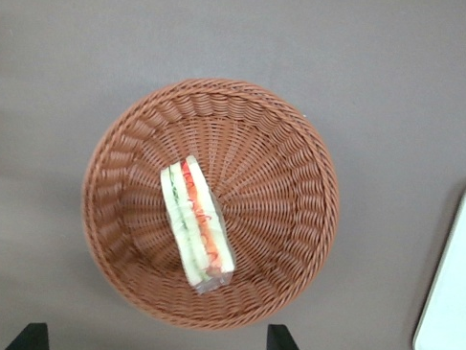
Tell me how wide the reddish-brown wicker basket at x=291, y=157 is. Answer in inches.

about 11 in

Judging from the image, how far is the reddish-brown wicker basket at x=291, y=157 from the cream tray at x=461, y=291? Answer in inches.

about 12 in

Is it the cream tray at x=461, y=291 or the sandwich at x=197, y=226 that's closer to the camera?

the sandwich

